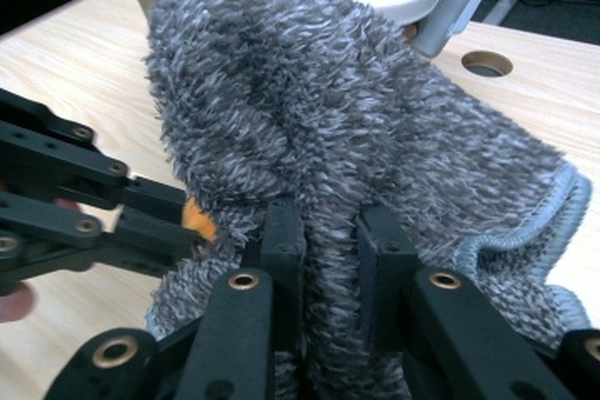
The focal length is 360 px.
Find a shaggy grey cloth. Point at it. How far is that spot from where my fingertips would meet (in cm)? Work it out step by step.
Where the fingertips would meet: pixel (319, 221), depth ≈ 11.2 cm
Shaggy grey cloth: pixel (312, 114), depth ≈ 9.3 cm
Ahead = object depth - fingertip depth = 9.3 - 11.2 = -1.9 cm
Right of the fingertips ≈ -0.3 cm
Down from the fingertips ≈ -2.9 cm
Total distance = √(ahead² + right² + down²) = √((-1.9)² + (-0.3)² + (-2.9)²) = 3.5 cm
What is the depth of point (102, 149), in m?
0.324
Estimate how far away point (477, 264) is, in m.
0.096
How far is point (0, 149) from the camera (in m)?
0.129
